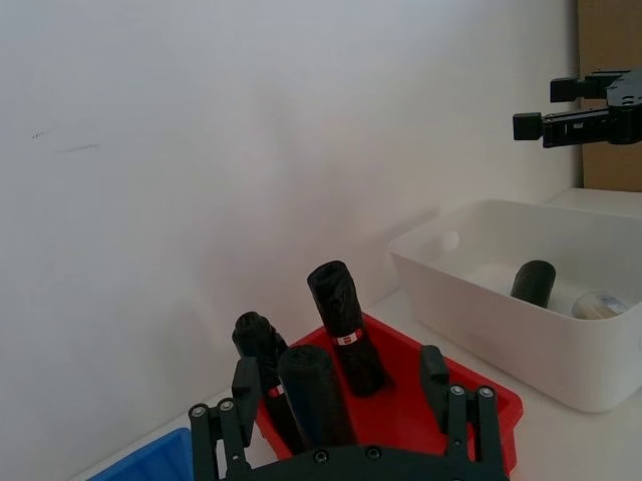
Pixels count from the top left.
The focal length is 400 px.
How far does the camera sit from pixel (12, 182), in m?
Roughly 0.392 m
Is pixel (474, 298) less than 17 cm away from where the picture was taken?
No
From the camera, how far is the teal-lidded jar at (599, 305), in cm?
Roughly 43.5 cm
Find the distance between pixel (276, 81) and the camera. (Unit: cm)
Roughly 50.3 cm
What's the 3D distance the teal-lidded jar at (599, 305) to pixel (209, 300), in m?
Roughly 0.460 m
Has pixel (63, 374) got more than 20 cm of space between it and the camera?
Yes
